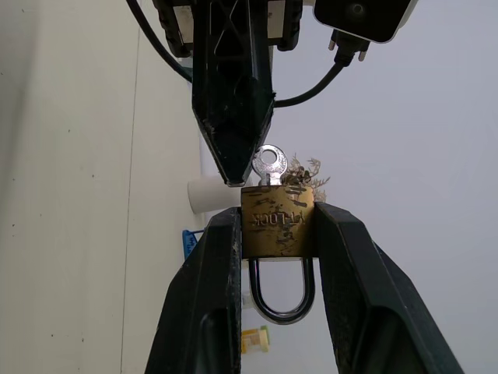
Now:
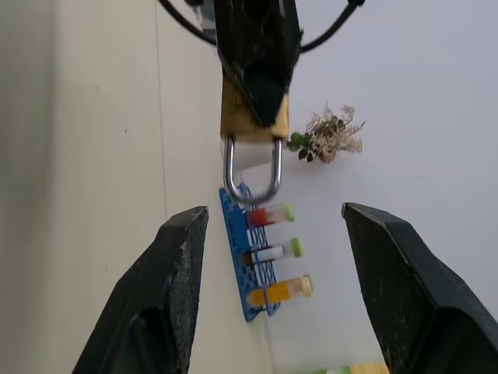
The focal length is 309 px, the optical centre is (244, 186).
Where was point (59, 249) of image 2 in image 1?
[2, 305]
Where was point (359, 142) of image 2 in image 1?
[323, 194]
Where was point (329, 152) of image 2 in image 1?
hidden
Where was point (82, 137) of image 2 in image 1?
[47, 176]
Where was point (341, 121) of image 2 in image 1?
[307, 172]
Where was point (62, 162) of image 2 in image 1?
[21, 204]
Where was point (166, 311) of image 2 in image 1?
on the gripper
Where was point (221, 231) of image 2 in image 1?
hidden
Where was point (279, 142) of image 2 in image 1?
moved
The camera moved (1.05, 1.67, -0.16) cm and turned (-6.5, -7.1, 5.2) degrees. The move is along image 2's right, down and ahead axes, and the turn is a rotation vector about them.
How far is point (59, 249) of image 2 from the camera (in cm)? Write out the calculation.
Same point in image 1: (2, 305)
Lens distortion: small
Corrected for the turn = (2, 305) rotated by (6.5, 7.1, -5.2) degrees = (75, 276)
Disparity in y = 276 − 249 = 27 px
Pixels from centre = 276 − 186 = 90 px
Depth = (focal length × move down − pixels from centre × move ahead) ÷ disparity = (309 × 1.67 − 90 × (-0.16)) ÷ 27 = (516.03 − (-14.4)) ÷ 27 = 530.43 ÷ 27 = 19.6 cm
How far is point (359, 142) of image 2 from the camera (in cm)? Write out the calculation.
Same point in image 1: (323, 194)
Lens distortion: small
Corrected for the turn = (323, 194) rotated by (6.5, 7.1, -5.2) degrees = (365, 149)
Disparity in y = 149 − 142 = 7 px, too small to triangulate
Estimated depth ≈ 64.8 cm
